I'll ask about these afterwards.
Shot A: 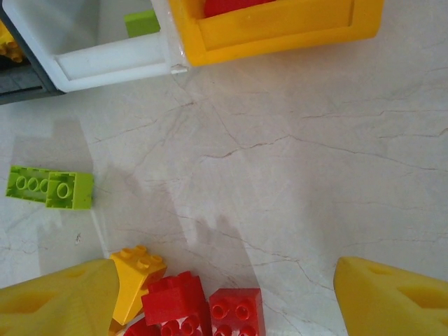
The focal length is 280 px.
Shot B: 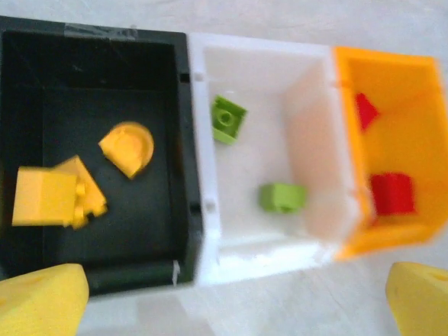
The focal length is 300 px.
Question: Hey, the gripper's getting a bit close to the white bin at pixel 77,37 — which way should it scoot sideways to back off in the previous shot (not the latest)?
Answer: Right

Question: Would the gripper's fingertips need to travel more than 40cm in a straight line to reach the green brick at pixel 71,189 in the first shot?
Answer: No

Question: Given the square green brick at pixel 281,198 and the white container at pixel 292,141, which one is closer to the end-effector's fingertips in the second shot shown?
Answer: The square green brick

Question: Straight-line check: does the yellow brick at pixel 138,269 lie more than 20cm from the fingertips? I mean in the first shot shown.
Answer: No

